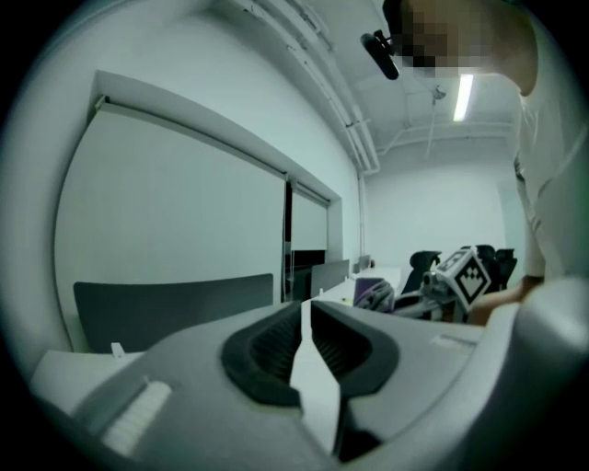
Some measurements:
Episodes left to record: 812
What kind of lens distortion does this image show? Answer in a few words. Strong fisheye distortion
Note to self: check how much farther pixel (308,188) is from the camera than the spot at (375,293). (in m) Roughly 1.34 m farther from the camera.
Determine the distance from the spot at (375,293) to pixel (308,188). (in m) Roughly 1.47 m.
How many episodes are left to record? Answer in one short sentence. There are 812 episodes left to record.
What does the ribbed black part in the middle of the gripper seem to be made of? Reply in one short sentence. It seems to be made of black rubber or plastic.
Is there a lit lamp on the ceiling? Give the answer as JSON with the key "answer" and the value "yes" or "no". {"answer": "yes"}
